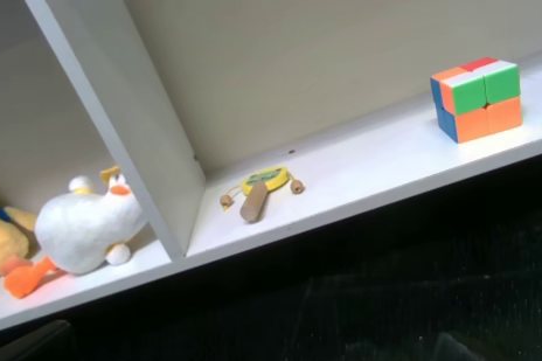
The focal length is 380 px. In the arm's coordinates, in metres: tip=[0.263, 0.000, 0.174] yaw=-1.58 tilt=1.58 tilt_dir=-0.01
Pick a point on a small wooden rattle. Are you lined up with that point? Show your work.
Small wooden rattle: pixel (261, 194)
Spot straight below the gripper: below the picture
Gap right in the picture: about -0.032 m
Gap up in the picture: about 0.256 m
Picture right, in the arm's axes = (cos(yaw), sin(yaw)) = (cos(-1.58), sin(-1.58)) = (-0.009, -1.000)
Picture up, in the arm's axes = (-sin(yaw), cos(yaw)) = (1.000, -0.009)
Move = gap right * picture right + gap up * picture up = -0.032 * (-0.009, -1.000) + 0.256 * (1.000, -0.009) = (0.256, 0.030) m
Goal = tip + move = (0.263, 0.000) + (0.256, 0.030) = (0.519, 0.030) m
Length of the move = sqrt(0.256^2 + 0.030^2) = 0.258 m
Lined up (within 0.02 m)? 0.258 >= 0.02, so no
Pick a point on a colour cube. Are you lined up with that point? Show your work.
Colour cube: pixel (477, 99)
Spot straight below the gripper: below the picture
Gap right in the picture: about 0.163 m
Gap up in the picture: about 0.242 m
Picture right, in the arm's axes = (cos(yaw), sin(yaw)) = (cos(-1.58), sin(-1.58)) = (-0.009, -1.000)
Picture up, in the arm's axes = (-sin(yaw), cos(yaw)) = (1.000, -0.009)
Move = gap right * picture right + gap up * picture up = 0.163 * (-0.009, -1.000) + 0.242 * (1.000, -0.009) = (0.241, -0.165) m
Goal = tip + move = (0.263, 0.000) + (0.241, -0.165) = (0.504, -0.165) m
Length of the move = sqrt(0.241^2 + (-0.165)^2) = 0.292 m
Lined up (within 0.02 m)? 0.292 >= 0.02, so no
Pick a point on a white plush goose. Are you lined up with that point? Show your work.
White plush goose: pixel (83, 231)
Spot straight below the gripper: below the picture
Gap right in the picture: about -0.187 m
Gap up in the picture: about 0.217 m
Picture right, in the arm's axes = (cos(yaw), sin(yaw)) = (cos(-1.58), sin(-1.58)) = (-0.009, -1.000)
Picture up, in the arm's axes = (-sin(yaw), cos(yaw)) = (1.000, -0.009)
Move = gap right * picture right + gap up * picture up = -0.187 * (-0.009, -1.000) + 0.217 * (1.000, -0.009) = (0.219, 0.185) m
Goal = tip + move = (0.263, 0.000) + (0.219, 0.185) = (0.482, 0.185) m
Length of the move = sqrt(0.219^2 + 0.185^2) = 0.287 m
Lined up (within 0.02 m)? 0.287 >= 0.02, so no
